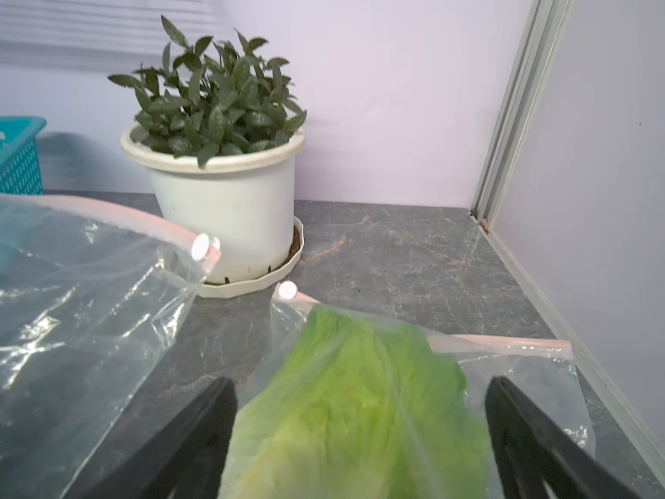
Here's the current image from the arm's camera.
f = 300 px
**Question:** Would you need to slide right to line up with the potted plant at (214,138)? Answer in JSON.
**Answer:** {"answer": false}

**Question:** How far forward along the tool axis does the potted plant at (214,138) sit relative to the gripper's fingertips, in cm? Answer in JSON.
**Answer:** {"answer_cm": 18.7}

